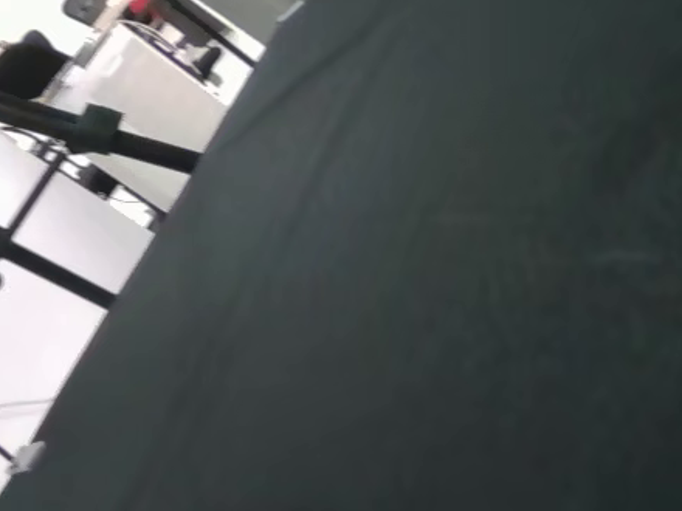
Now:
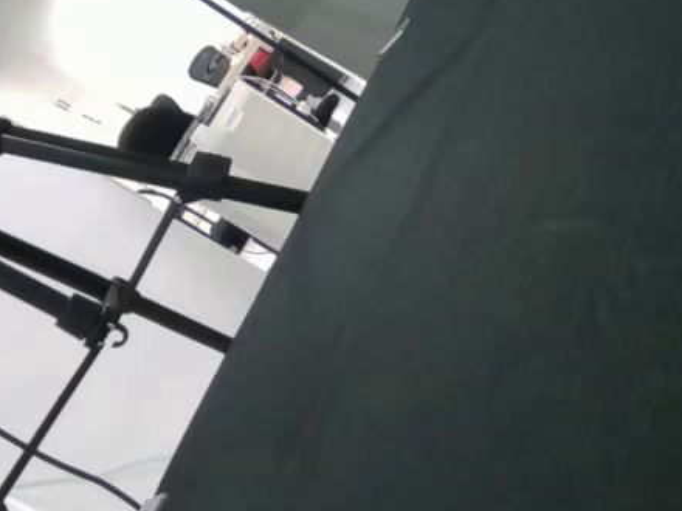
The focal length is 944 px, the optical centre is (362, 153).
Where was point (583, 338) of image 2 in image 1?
[477, 324]
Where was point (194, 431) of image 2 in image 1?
[74, 383]
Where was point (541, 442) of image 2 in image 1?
[435, 415]
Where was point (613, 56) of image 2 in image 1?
[514, 63]
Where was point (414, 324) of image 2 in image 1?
[313, 297]
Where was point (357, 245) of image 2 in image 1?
[254, 214]
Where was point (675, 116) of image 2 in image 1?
[569, 130]
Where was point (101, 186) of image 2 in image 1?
out of view
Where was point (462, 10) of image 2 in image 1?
out of view
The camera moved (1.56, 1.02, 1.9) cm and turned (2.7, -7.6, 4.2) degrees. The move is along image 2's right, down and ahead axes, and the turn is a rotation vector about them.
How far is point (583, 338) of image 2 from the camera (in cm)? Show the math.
In image 1: (477, 324)
Lens distortion: small
Without the rotation = (477, 324) rotated by (-2.7, 7.6, -4.2) degrees = (623, 362)
Parallax in x = 623 - 583 = 40 px
Pixels from centre = 623 - 362 = 261 px
Depth = (focal length · move right - pixels from centre · move ahead) / parallax = (944 · 1.56 - 261 · 1.9) / 40 = (1472.64 - 495.9) / 40 = 976.74 / 40 = 24.4 cm
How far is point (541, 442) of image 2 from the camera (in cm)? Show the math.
In image 1: (435, 415)
Lens distortion: small
Without the rotation = (435, 415) rotated by (-2.7, 7.6, -4.2) degrees = (586, 459)
Parallax in x = 586 - 541 = 45 px
Pixels from centre = 586 - 362 = 224 px
Depth = (focal length · move right - pixels from centre · move ahead) / parallax = (944 · 1.56 - 224 · 1.9) / 45 = (1472.64 - 425.6) / 45 = 1047.04 / 45 = 23.3 cm
